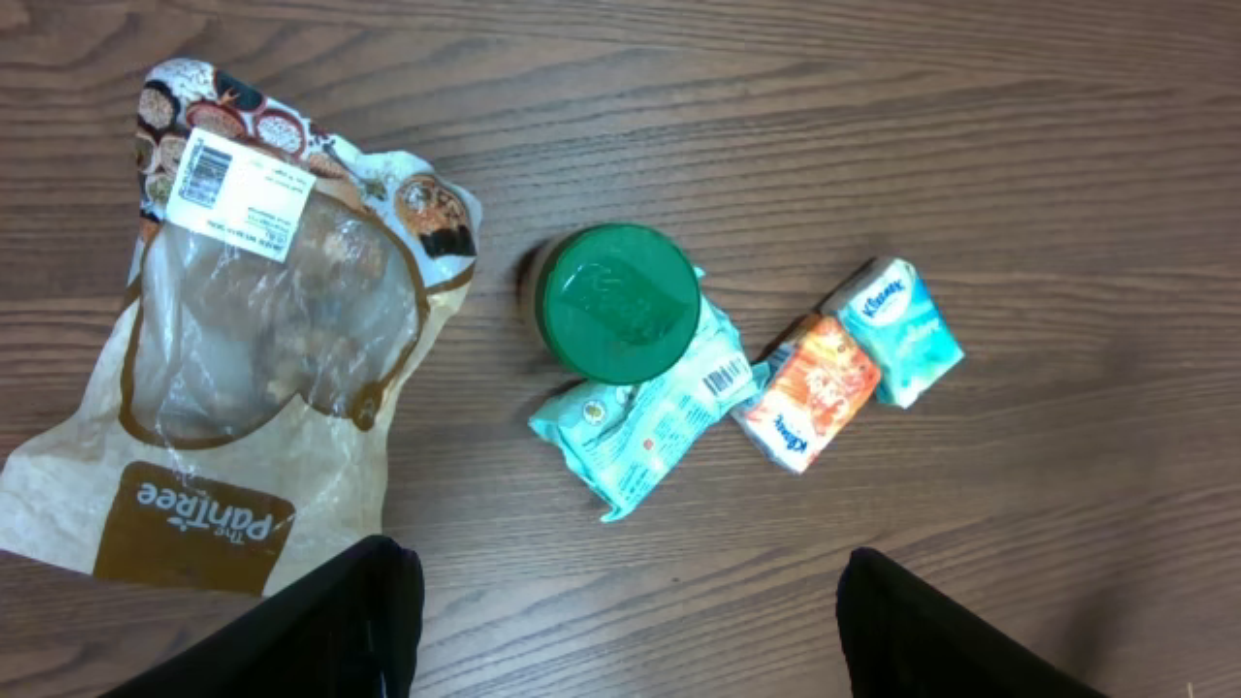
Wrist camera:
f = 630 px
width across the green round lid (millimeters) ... 66
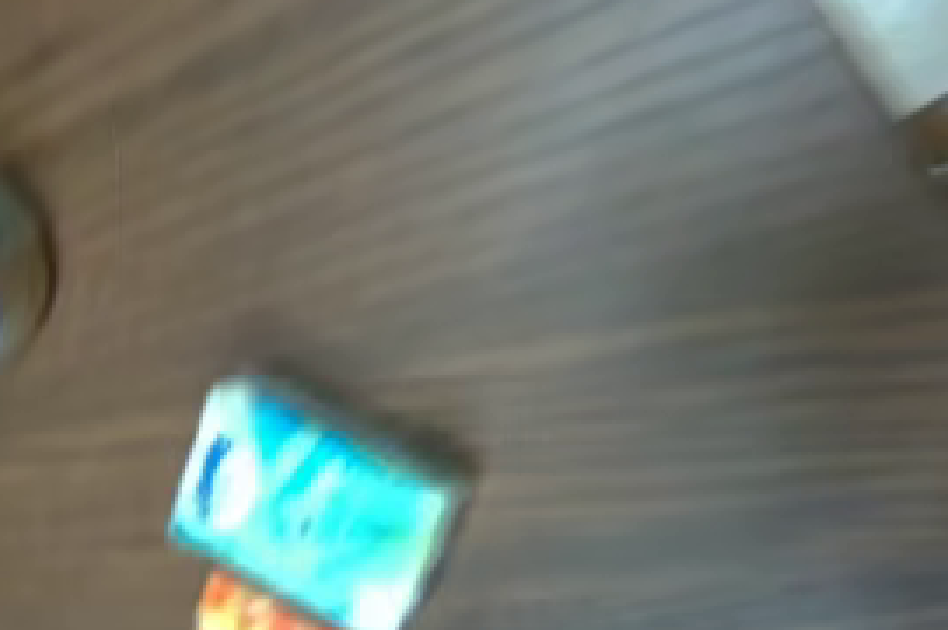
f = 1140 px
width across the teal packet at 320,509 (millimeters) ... 52
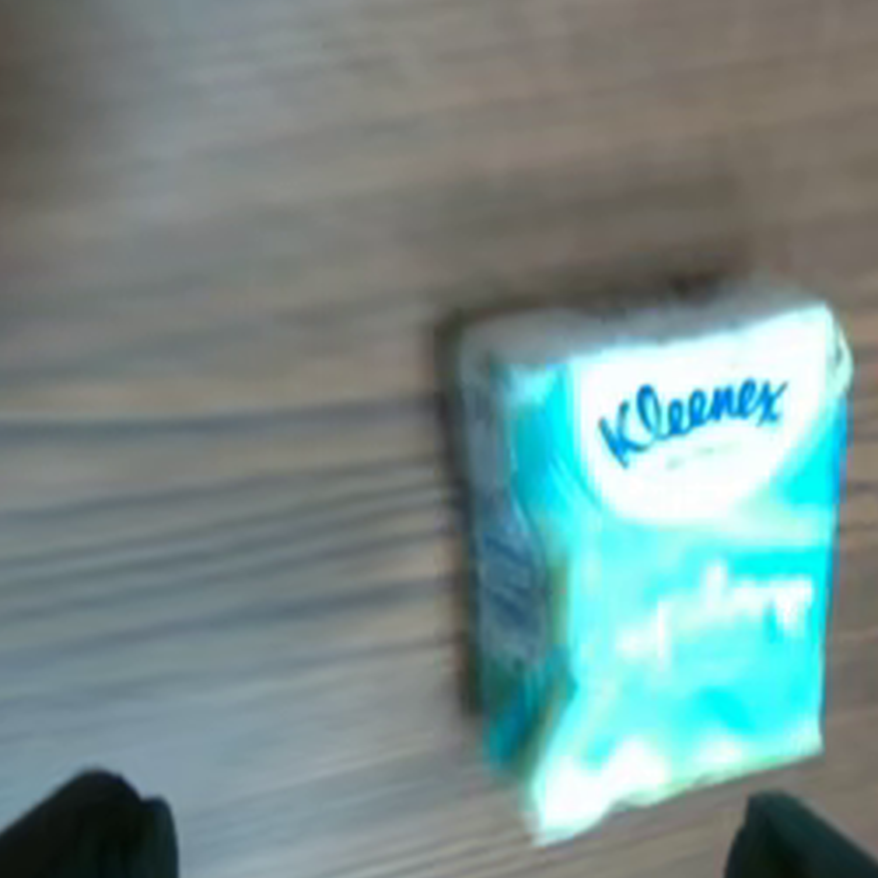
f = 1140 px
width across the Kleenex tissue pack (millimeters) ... 54
